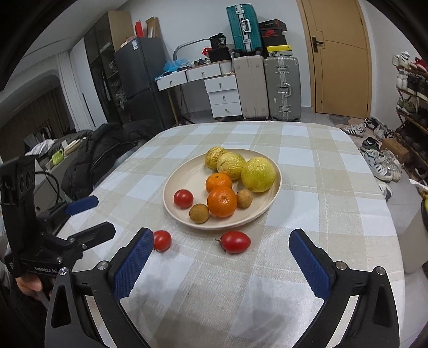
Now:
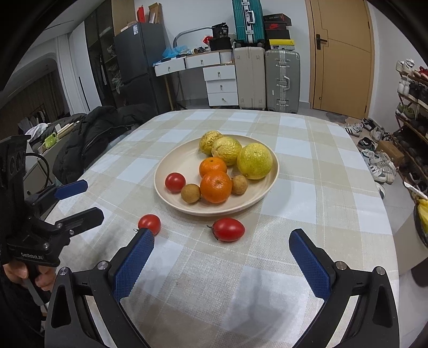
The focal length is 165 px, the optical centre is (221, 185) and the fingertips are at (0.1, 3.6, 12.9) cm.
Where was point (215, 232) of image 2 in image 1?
[222, 245]
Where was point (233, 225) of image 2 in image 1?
[239, 237]
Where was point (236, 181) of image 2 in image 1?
[241, 195]
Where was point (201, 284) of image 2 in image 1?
[211, 294]
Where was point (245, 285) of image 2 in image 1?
[252, 293]
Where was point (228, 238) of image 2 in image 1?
[235, 250]
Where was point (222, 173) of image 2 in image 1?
[227, 189]
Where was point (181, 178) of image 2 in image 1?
[189, 194]
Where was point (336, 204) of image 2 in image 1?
[340, 211]
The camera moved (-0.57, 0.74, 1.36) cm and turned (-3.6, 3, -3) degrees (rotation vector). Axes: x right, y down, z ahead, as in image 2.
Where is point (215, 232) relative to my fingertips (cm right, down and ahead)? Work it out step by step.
In image 1: (222, 245)
Lens distortion: small
Corrected for the turn = (222, 245) rotated by (3.6, -3, 3) degrees = (211, 233)
Disparity in x = 211 - 215 = -4 px, too small to triangulate
Depth ≈ 20.5 cm
Right of the camera ≈ -0.8 cm
Down from the camera ≈ 6.0 cm
Offset = (right, down, depth) - fingertips = (-0.8, 6.0, 20.5) - (0.1, 3.6, 12.9) = (-0.9, 2.4, 7.6) cm
If I closed now, would that point be between the fingertips? no
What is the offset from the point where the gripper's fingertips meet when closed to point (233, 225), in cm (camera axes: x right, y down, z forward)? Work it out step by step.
In image 1: (239, 237)
Lens distortion: small
Corrected for the turn = (239, 237) rotated by (3.6, -3, 3) degrees = (228, 226)
Disparity in x = 228 - 233 = -5 px, too small to triangulate
Depth ≈ 20.2 cm
Right of the camera = (x - centre x) · depth / focal length = (233 - 221) · 20.2 / 165 = 1.5 cm
Down from the camera = (y - centre y) · depth / focal length = (225 - 185) · 20.2 / 165 = 4.9 cm
Offset = (right, down, depth) - fingertips = (1.5, 4.9, 20.2) - (0.1, 3.6, 12.9) = (1.4, 1.3, 7.3) cm
If I closed now, would that point be between the fingertips? no
